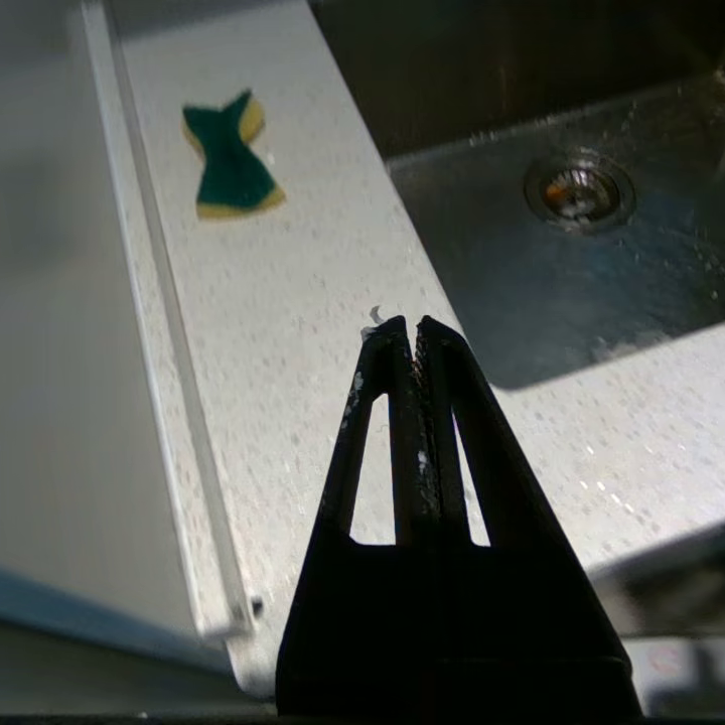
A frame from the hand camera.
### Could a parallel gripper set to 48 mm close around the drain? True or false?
false

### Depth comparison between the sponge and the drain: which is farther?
drain

